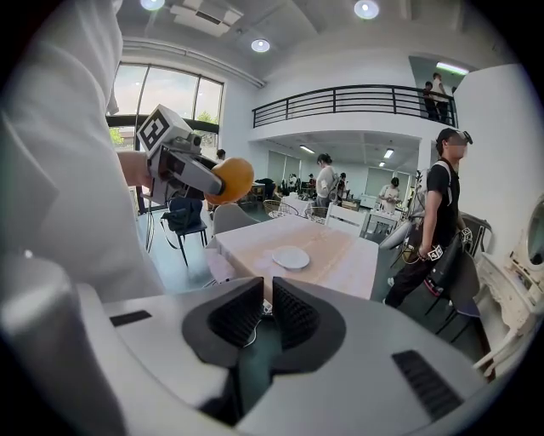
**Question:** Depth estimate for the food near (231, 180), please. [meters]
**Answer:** Roughly 0.18 m from the viewpoint.

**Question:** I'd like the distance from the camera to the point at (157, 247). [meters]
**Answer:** Maybe 1.64 m.

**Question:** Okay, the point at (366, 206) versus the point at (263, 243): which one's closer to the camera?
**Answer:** The point at (263, 243), by the look of it.

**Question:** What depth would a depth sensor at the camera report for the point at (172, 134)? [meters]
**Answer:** It's 0.15 m away.

